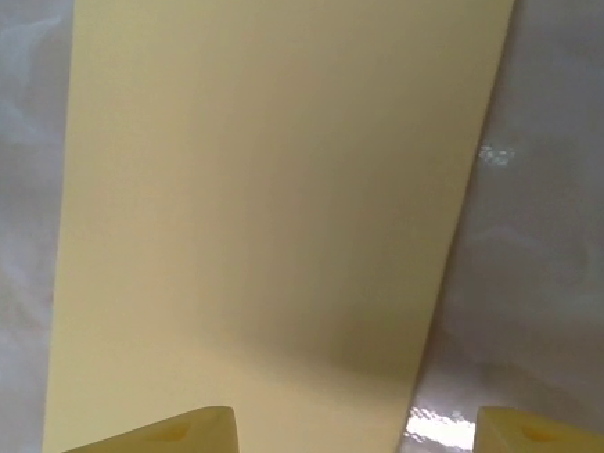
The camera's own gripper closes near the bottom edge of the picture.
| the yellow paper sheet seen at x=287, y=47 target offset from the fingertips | left 13 millimetres / up 58 millimetres / forward 39 millimetres |
